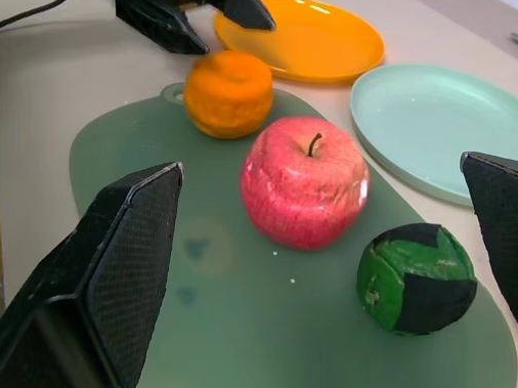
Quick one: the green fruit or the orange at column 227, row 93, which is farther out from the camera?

orange

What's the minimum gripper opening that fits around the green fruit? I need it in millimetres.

60

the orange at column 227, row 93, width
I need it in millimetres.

67

